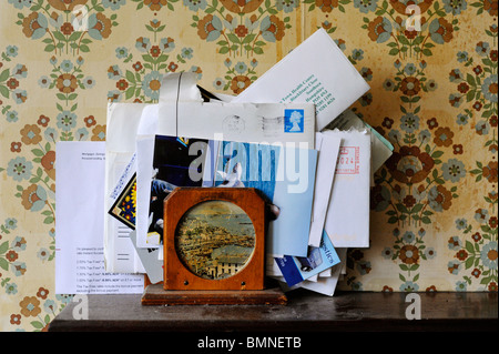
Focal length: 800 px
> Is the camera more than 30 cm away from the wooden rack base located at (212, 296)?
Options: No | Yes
Yes
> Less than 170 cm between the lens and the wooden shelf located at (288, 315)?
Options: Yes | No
Yes
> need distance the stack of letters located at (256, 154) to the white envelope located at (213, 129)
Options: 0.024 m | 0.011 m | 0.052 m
0.052 m
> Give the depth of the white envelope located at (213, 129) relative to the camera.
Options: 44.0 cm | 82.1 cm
82.1 cm
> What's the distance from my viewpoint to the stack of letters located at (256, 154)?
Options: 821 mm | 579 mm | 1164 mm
821 mm
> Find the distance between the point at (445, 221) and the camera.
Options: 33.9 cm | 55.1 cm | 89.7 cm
89.7 cm
